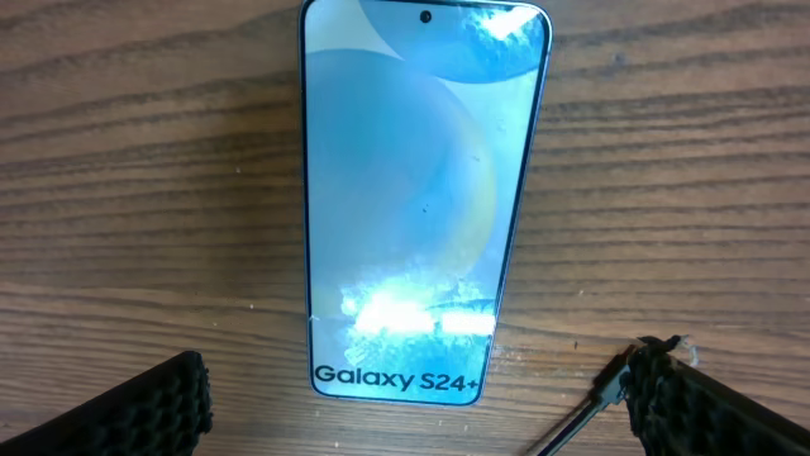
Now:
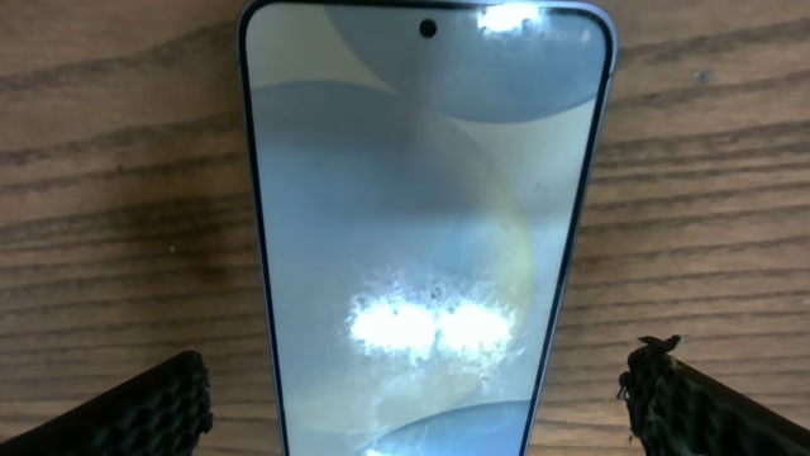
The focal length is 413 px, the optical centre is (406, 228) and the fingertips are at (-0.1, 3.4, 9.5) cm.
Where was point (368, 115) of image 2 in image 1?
[385, 75]
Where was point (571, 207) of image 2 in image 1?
[524, 148]
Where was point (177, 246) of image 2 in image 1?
[242, 168]
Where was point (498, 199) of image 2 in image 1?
[472, 139]
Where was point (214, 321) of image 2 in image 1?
[264, 229]
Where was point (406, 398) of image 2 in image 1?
[403, 294]
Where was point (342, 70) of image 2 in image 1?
[368, 43]
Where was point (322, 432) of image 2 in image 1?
[338, 320]
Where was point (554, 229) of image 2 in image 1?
[512, 164]
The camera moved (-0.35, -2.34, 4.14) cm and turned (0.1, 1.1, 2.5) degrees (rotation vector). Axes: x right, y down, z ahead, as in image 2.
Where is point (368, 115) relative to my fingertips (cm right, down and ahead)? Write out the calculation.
Same point in image 1: (385, 75)
Lens distortion: small
With the camera's turn undone = (385, 75) rotated by (-0.1, -1.1, -2.5) degrees = (370, 77)
Shift in y = 77 - 115 = -38 px
Pixels from centre = 77 - 228 = -151 px
Depth = (focal length * move down - pixels from centre * move ahead) / shift = (413 * (-2.34) - (-151) * 4.14) / (-38) = (-966.42 - (-625.14)) / (-38) = -341.28 / (-38) = 9.0 cm
Right of the camera = (x - centre x) * depth / focal length = (368 - 406) * 9.0 / 413 = -0.8 cm
Down from the camera = (y - centre y) * depth / focal length = (115 - 228) * 9.0 / 413 = -2.5 cm
From the fingertips = (right, down, depth) - fingertips = (-0.8, -2.5, 9.0) - (-0.1, 3.4, 9.5) = (-0.7, -5.9, -0.5) cm
Between the fingers? no
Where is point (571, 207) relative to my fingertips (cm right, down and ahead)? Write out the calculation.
Same point in image 1: (524, 148)
Lens distortion: small
With the camera's turn undone = (524, 148) rotated by (-0.1, -1.1, -2.5) degrees = (512, 144)
Shift in y = 144 - 207 = -63 px
Pixels from centre = 144 - 228 = -84 px
Depth = (focal length * move down - pixels from centre * move ahead) / shift = (413 * (-2.34) - (-84) * 4.14) / (-63) = (-966.42 - (-347.76)) / (-63) = -618.66 / (-63) = 9.8 cm
Right of the camera = (x - centre x) * depth / focal length = (571 - 406) * 9.8 / 413 = 3.9 cm
Down from the camera = (y - centre y) * depth / focal length = (207 - 228) * 9.8 / 413 = -0.5 cm
From the fingertips = (right, down, depth) - fingertips = (3.9, -0.5, 9.8) - (-0.1, 3.4, 9.5) = (4.0, -3.9, 0.3) cm
Between the fingers? no
